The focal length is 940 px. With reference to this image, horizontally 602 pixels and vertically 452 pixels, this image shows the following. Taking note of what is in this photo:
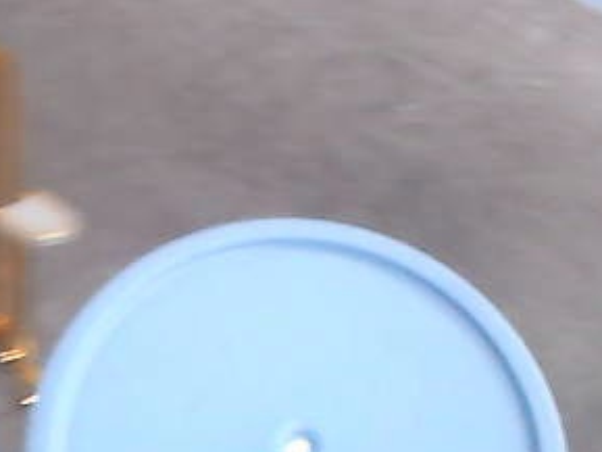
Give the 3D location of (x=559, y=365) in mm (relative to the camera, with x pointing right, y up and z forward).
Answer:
(146, -79, 534)

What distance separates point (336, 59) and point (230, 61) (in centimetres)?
8.4

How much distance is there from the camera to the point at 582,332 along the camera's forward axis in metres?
0.558

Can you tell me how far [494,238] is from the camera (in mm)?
608

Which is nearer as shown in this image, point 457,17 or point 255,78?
point 255,78

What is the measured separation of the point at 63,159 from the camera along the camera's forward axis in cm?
57.7

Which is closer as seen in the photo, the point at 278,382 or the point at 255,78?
the point at 278,382

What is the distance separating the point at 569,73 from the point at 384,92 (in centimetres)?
17.6

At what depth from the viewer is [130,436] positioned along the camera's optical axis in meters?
0.091

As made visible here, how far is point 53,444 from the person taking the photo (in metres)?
0.089

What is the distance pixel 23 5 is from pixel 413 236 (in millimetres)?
328

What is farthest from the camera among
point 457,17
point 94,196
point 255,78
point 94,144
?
point 457,17

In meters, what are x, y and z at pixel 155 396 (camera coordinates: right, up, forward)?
(-0.015, -0.017, 0.094)

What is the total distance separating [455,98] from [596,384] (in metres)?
0.271

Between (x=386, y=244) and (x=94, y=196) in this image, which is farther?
(x=94, y=196)

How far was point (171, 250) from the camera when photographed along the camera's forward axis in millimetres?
105

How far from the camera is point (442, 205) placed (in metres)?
0.623

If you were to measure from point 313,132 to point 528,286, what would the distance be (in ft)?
0.588

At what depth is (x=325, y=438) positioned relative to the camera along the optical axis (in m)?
0.094

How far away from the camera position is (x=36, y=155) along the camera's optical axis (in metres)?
0.575

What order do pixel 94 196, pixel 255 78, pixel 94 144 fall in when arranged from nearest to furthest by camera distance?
pixel 94 196, pixel 94 144, pixel 255 78

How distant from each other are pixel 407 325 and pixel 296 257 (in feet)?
0.048

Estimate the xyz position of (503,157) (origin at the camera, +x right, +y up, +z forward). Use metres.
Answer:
(0.142, 0.048, 0.679)
